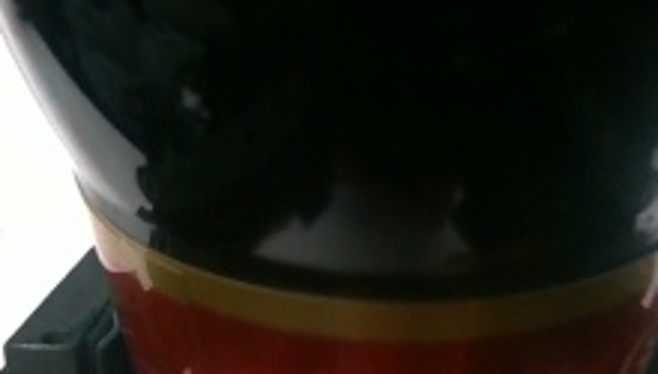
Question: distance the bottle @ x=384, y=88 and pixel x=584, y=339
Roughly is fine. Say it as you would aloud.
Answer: Three centimetres.

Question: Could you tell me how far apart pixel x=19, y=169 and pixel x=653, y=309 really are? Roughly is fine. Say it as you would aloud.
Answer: Thirty-one centimetres.

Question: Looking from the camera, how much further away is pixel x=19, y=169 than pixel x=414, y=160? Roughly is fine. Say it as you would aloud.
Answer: Twenty-seven centimetres.

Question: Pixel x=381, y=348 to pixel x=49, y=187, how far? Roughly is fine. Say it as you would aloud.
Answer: Twenty-eight centimetres.

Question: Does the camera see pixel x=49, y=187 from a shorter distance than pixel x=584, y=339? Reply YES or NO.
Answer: NO.

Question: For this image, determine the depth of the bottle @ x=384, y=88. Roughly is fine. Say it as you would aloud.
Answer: Four centimetres.

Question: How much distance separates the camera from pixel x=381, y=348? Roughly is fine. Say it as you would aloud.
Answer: Five centimetres.

